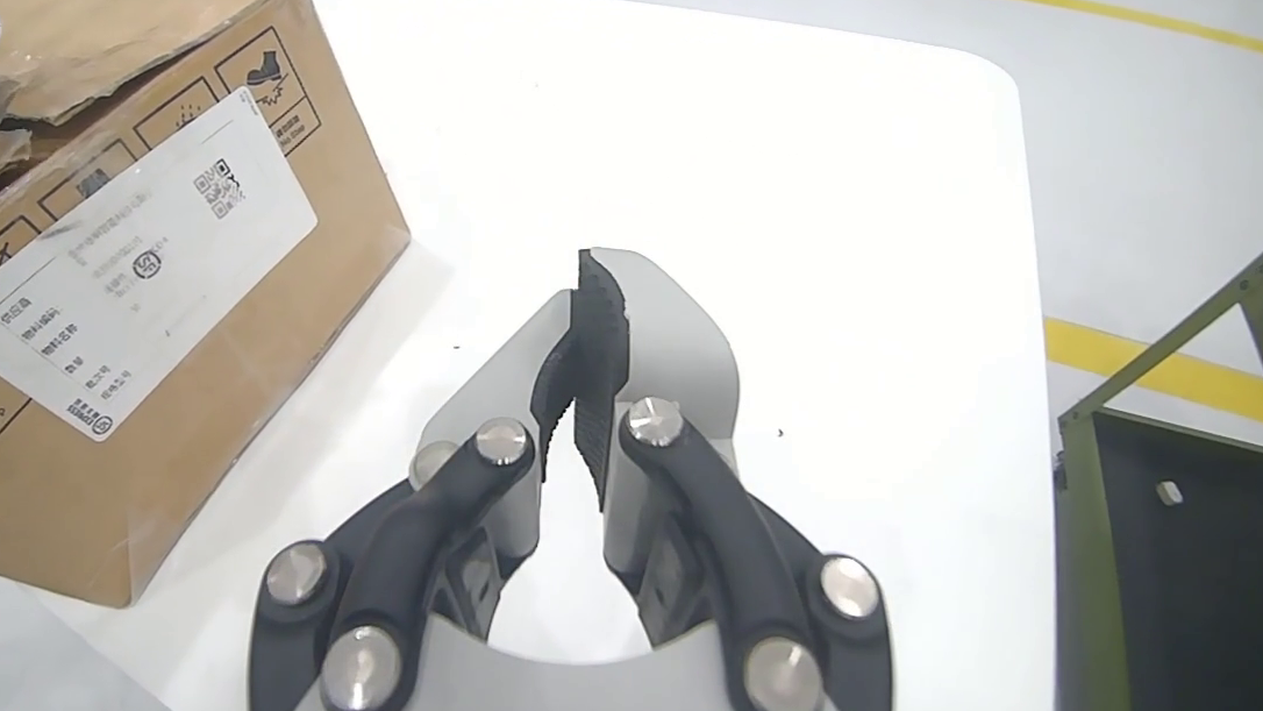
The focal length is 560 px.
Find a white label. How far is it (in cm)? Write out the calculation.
Position in the image: (129, 263)
Edge pixels: (13, 386), (284, 155)
Apparent size = sqrt((284 - 13)^2 + (386 - 155)^2) = 356 px
True size: about 12.2 cm
Distance = focal length * true size / apparent size = 560 * 12.2 / 356 = 19.2 cm
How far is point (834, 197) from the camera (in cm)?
35.7
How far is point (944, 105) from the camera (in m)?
0.41
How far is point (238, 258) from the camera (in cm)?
22.9
